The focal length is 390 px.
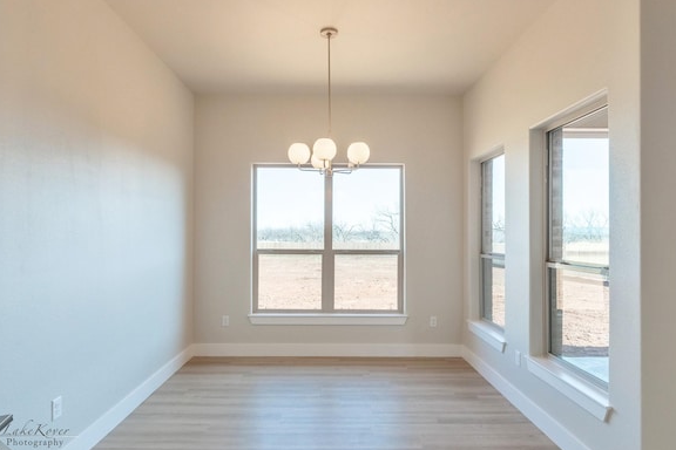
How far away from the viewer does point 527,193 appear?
9.62 feet

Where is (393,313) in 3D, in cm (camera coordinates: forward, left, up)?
(444, -63, -100)

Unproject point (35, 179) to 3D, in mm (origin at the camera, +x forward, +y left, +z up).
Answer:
(1978, 1535, 229)

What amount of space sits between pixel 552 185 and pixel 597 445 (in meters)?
1.64

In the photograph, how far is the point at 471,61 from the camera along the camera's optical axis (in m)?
3.50

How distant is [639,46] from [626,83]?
0.55 ft

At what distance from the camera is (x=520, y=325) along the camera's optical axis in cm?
304

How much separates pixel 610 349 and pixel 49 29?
340 centimetres

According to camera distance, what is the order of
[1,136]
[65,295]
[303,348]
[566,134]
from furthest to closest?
[303,348] → [566,134] → [65,295] → [1,136]

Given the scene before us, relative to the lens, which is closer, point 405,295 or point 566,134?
point 566,134

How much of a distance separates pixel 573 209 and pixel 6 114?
10.5ft

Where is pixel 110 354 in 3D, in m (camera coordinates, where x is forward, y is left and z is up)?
(2.65, 1.54, -0.88)

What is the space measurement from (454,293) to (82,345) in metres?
3.48

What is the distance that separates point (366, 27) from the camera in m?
2.91

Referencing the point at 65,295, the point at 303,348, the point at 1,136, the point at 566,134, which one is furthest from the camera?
the point at 303,348

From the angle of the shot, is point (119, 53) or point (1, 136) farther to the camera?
point (119, 53)

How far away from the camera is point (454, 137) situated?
439 centimetres

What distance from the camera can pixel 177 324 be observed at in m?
3.88

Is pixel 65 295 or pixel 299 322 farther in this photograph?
pixel 299 322

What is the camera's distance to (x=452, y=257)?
4.38 meters

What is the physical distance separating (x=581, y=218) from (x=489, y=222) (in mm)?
1473

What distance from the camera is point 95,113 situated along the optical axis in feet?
8.18

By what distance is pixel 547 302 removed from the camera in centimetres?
287
